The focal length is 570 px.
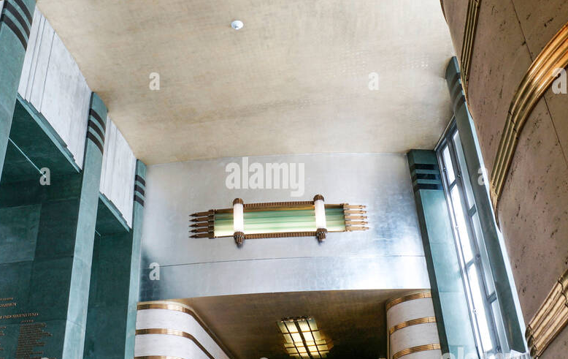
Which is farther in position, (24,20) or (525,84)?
(24,20)

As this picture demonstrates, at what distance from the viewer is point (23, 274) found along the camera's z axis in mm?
8570

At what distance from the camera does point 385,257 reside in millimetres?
11317

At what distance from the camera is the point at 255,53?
9628 millimetres

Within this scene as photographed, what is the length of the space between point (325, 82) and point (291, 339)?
5909 millimetres

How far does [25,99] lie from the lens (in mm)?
7752

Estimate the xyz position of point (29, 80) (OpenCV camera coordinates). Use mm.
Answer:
(-3528, -1371, 7933)

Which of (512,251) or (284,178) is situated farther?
(284,178)

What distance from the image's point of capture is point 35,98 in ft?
26.4

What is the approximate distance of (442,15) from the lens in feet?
30.2

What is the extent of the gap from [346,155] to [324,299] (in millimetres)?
3175

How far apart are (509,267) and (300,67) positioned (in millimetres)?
4682

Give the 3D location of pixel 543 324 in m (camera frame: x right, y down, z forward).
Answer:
(1.16, 0.65, 2.58)

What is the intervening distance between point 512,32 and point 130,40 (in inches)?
296

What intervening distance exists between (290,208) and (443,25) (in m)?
4.51

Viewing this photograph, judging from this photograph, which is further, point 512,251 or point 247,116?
point 247,116

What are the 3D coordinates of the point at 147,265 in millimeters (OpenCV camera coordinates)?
(-2710, 1717, 11259)

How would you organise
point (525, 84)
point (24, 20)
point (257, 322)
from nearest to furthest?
point (525, 84), point (24, 20), point (257, 322)

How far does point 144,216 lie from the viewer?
11768mm

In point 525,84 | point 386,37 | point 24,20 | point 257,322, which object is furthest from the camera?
point 257,322

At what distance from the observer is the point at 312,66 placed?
32.8 feet

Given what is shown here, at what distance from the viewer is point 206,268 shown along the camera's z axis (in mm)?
11040

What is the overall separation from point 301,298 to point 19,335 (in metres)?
5.10
